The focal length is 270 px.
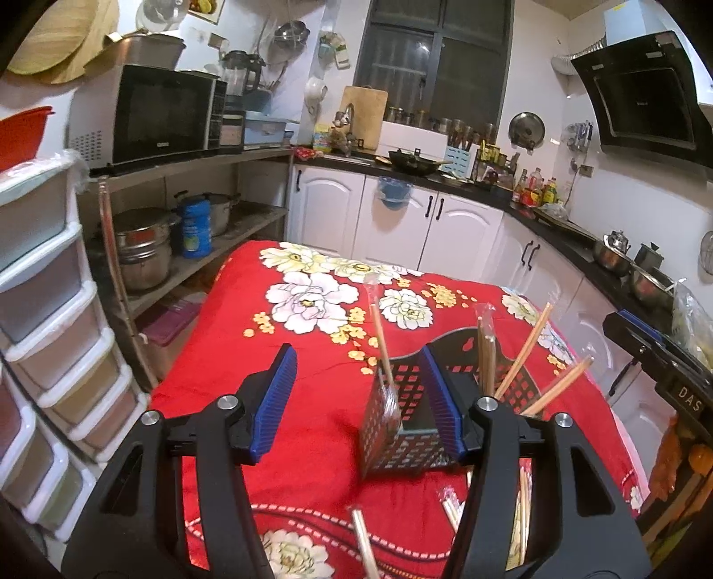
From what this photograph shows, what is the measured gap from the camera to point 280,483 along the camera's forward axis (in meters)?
0.216

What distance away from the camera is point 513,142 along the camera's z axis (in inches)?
62.50

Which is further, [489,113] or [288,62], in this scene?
[489,113]

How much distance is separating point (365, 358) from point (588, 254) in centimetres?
89.7

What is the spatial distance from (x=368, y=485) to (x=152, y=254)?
742mm

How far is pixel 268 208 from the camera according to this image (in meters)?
1.481

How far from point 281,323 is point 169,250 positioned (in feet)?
1.740

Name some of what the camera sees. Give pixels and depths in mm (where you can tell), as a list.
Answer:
- microwave (150, 115): 449 mm
- black perforated utensil holder (400, 427)
- red floral tablecloth (312, 423): 288 mm

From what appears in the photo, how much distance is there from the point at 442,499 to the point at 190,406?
12.10 inches

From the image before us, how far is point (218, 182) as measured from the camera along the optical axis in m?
1.328

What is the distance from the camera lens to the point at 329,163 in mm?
1413

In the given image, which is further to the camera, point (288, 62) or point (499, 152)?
point (499, 152)

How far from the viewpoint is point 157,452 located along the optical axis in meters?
0.051

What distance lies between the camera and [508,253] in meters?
1.270

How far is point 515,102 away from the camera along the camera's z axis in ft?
4.741

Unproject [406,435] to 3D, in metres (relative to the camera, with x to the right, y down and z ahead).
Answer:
(0.041, 0.122, 0.195)

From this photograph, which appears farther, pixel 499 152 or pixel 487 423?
pixel 499 152

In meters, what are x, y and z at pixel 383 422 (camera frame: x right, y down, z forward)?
(0.022, 0.109, 0.197)
